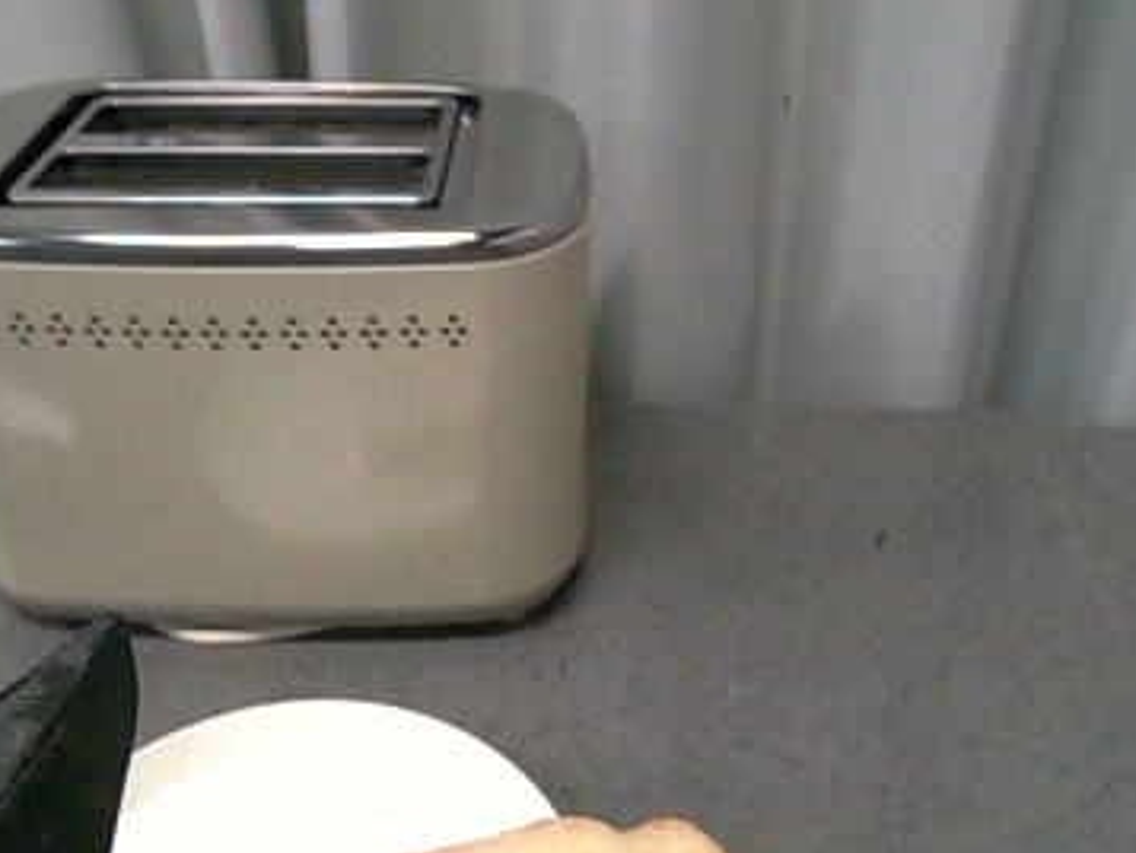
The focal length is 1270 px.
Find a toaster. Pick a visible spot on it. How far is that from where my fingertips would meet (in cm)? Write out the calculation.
Where the fingertips would meet: pixel (626, 650), depth ~ 10.0 cm
Toaster: pixel (252, 335), depth ~ 43.1 cm
Ahead = object depth - fingertip depth = 43.1 - 10.0 = 33.1 cm
Right of the fingertips ~ -10.1 cm
Down from the fingertips ~ -3.3 cm
Distance = sqrt(ahead**2 + right**2 + down**2) = sqrt(33.1**2 + (-10.1)**2 + (-3.3)**2) = 34.8 cm
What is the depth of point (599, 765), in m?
0.457
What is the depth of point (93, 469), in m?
0.465
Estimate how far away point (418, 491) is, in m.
0.468
